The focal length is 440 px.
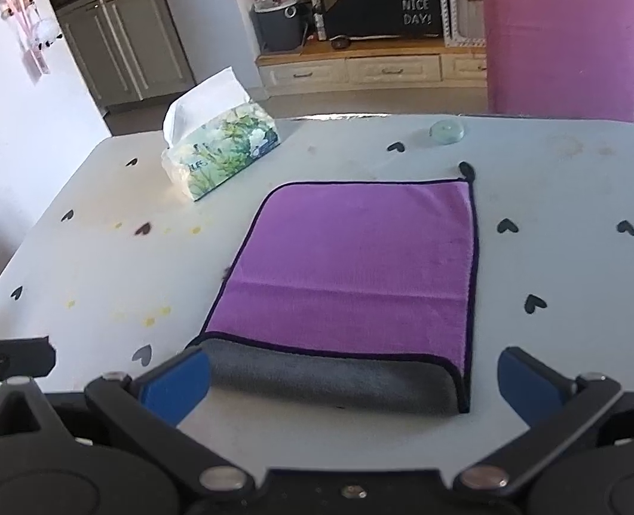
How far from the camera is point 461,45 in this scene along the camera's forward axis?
1883 mm

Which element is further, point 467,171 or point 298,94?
point 298,94

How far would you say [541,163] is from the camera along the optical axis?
55.5cm

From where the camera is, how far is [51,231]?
71.4 cm

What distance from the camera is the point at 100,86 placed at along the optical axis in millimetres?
2632

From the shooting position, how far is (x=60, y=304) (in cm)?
58.3

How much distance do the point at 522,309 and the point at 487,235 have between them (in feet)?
0.360

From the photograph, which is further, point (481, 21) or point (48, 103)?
point (481, 21)

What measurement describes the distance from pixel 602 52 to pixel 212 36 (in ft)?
6.419

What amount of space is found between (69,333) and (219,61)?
2138mm

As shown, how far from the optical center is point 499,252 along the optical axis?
18.74 inches

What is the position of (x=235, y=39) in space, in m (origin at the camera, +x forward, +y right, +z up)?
(2.162, -0.461, 1.161)

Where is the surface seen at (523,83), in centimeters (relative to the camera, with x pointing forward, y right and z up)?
(164.2, 87.1, 74.3)

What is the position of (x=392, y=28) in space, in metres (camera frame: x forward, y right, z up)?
(1.979, 0.357, 1.136)

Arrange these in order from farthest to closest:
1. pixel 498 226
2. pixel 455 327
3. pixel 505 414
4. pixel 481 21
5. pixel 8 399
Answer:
1. pixel 481 21
2. pixel 498 226
3. pixel 455 327
4. pixel 505 414
5. pixel 8 399

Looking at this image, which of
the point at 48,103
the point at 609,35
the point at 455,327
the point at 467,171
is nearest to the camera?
the point at 455,327

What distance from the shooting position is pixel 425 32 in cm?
193.8

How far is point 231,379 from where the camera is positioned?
43.7 cm

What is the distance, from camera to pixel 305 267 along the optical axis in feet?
1.714

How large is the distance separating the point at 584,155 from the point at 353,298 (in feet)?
1.317

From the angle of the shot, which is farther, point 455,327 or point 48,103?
point 48,103

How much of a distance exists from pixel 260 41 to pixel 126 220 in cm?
192.0

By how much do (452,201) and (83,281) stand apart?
0.537m
